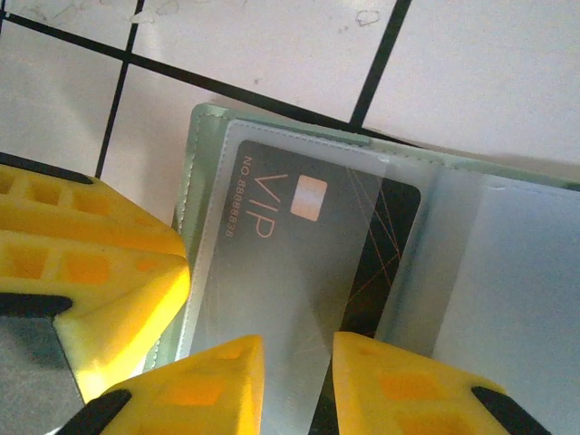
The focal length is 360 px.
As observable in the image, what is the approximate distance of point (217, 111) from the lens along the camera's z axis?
0.117m

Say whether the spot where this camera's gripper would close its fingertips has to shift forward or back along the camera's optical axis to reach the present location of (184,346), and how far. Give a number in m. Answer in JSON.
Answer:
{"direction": "forward", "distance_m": 0.025}

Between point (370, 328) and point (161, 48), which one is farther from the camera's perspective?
point (161, 48)

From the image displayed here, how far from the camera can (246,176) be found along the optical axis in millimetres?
104

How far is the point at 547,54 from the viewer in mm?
79

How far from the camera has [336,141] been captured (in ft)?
0.303

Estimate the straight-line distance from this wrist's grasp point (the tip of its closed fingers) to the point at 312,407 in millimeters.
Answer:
17

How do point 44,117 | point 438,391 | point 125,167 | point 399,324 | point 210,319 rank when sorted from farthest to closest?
point 44,117
point 125,167
point 210,319
point 399,324
point 438,391

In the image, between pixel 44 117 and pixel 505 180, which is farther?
pixel 44 117

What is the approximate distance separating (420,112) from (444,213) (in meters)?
0.028

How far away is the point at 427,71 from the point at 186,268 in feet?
0.272

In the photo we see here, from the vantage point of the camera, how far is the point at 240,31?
116 mm

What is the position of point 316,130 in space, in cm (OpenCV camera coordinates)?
(0.7, -2.4, 9.6)

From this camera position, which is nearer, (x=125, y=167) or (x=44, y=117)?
(x=125, y=167)

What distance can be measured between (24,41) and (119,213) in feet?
0.435

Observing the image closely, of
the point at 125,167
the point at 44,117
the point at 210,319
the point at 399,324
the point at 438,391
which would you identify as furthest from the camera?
the point at 44,117

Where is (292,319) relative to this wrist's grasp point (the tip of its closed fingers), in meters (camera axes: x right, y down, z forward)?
(-0.001, -0.008, 0.005)

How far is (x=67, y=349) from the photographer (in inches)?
2.88

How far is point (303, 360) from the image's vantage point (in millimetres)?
97

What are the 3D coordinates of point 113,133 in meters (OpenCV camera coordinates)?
(-0.072, -0.036, 0.145)

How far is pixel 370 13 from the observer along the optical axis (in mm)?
96

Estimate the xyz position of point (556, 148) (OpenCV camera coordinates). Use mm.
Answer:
(59, -16, 78)

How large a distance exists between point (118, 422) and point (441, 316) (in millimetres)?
67

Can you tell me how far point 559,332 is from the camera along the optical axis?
0.230ft

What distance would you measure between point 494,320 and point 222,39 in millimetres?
114

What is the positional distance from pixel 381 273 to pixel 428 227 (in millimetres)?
16

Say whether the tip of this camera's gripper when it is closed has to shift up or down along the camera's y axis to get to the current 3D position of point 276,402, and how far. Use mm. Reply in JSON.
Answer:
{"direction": "down", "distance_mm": 18}
